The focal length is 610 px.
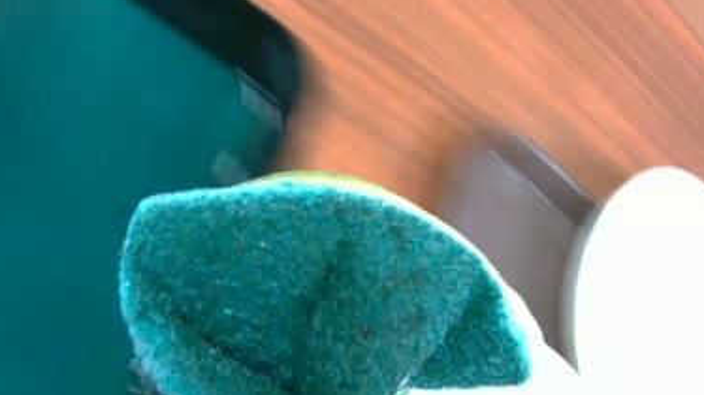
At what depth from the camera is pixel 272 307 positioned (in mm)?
78

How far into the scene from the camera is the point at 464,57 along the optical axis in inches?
14.28

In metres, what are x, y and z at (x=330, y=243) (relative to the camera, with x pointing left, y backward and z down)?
(0.003, -0.076, 0.006)

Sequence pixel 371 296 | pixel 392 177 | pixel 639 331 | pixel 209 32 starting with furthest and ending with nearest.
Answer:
1. pixel 639 331
2. pixel 392 177
3. pixel 209 32
4. pixel 371 296

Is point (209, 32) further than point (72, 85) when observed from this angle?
Yes

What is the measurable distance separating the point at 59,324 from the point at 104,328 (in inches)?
0.63

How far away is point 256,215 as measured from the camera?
0.249 feet

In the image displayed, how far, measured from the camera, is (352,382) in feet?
0.249

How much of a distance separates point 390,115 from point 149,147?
0.132m

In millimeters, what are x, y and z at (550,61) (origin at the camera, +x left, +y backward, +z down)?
(-130, -410, -90)

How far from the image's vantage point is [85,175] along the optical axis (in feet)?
0.742

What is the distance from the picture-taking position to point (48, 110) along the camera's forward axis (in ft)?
0.728

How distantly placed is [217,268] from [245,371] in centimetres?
1.4

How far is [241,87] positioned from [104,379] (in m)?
0.132

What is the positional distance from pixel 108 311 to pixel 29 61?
97 mm

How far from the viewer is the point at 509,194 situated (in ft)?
1.188

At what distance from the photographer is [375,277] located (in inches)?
3.00

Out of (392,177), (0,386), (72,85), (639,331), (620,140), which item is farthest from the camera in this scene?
(620,140)

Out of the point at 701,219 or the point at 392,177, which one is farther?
the point at 701,219

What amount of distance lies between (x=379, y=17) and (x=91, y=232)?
19.0 centimetres

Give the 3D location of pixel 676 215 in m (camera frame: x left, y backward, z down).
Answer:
(-0.214, -0.412, 0.012)

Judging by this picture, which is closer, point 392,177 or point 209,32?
point 209,32

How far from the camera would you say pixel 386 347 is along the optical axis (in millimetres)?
76
